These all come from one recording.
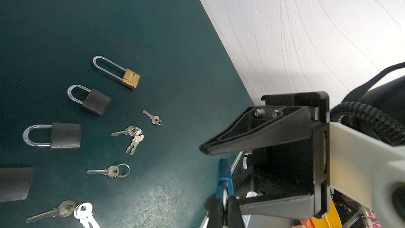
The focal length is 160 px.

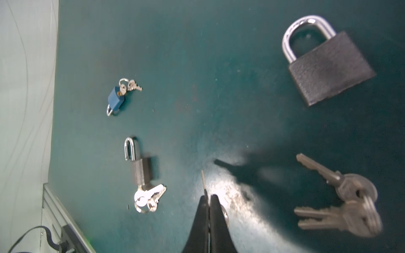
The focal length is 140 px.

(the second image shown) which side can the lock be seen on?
Left.
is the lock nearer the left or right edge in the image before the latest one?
Left.
